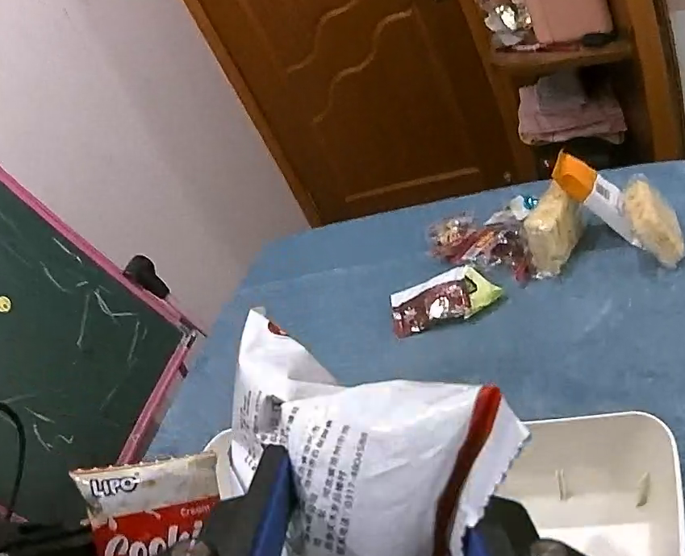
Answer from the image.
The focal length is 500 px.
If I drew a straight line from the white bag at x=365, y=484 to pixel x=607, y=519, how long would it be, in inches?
9.9
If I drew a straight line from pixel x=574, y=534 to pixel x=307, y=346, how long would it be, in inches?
13.5
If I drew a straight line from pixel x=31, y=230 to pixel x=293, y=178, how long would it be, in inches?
48.4
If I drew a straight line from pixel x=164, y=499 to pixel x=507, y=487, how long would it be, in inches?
8.5
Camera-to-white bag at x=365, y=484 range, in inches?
3.7
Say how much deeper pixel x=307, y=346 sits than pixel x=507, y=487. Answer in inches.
9.6
